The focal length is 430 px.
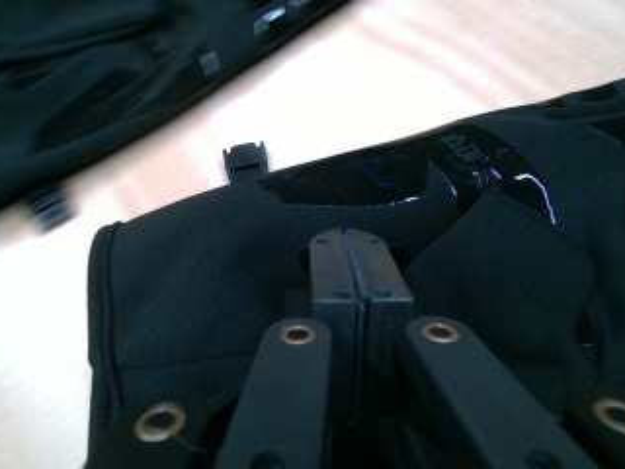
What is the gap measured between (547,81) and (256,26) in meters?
0.108

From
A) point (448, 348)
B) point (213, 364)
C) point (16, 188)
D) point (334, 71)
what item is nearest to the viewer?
point (448, 348)

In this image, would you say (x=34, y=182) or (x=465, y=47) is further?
(x=465, y=47)

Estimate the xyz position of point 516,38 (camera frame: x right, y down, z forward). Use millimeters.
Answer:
(78, -75, 162)

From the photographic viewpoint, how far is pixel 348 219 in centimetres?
11.2

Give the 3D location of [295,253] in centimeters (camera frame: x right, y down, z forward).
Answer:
(-0.4, 0.5, 10.7)

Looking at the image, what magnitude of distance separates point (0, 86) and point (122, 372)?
0.118 m

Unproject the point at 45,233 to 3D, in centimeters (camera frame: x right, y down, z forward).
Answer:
(-8.4, 0.0, 13.2)

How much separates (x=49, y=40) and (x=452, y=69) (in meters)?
0.148

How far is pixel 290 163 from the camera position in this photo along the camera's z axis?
135 millimetres

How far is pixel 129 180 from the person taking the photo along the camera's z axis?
14.0 centimetres

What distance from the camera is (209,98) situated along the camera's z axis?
154 millimetres

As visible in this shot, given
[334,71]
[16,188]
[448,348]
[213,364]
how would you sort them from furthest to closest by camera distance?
1. [334,71]
2. [16,188]
3. [213,364]
4. [448,348]

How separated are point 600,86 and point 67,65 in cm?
18.2

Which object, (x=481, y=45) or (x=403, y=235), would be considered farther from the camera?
(x=481, y=45)

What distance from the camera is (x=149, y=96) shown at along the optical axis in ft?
0.485

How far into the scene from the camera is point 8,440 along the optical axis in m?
0.105

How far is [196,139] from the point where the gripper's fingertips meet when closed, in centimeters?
7.1

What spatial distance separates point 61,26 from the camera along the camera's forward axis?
157 mm

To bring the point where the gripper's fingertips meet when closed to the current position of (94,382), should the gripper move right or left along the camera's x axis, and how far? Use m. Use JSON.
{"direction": "left", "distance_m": 0.057}

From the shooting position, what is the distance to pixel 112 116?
14.5cm

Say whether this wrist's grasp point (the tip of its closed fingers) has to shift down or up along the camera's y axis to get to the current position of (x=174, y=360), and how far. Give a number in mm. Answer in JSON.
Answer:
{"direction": "down", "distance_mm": 21}

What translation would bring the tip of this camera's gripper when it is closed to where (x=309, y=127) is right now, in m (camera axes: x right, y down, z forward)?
(-0.009, -0.043, 0.034)

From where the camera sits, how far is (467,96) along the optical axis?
0.150m

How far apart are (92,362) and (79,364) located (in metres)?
0.014
